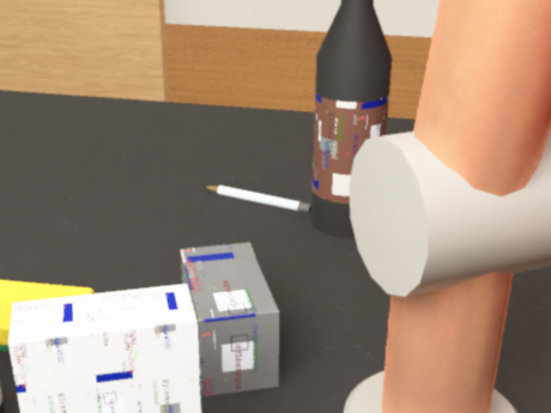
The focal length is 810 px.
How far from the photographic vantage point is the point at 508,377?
64.7 cm

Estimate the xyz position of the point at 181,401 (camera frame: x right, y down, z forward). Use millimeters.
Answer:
(-53, 110, 449)

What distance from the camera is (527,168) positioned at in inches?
17.09

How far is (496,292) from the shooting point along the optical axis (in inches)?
18.69

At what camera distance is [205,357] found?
60.4cm

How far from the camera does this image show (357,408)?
21.89 inches

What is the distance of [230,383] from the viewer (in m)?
0.620

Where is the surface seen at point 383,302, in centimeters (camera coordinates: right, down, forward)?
(10.1, 8.9, 74.8)

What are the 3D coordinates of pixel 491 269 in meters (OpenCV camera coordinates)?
(0.122, 0.036, 0.457)

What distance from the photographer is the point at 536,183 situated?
44.6 cm

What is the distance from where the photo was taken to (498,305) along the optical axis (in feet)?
1.580

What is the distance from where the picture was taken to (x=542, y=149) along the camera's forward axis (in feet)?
1.439
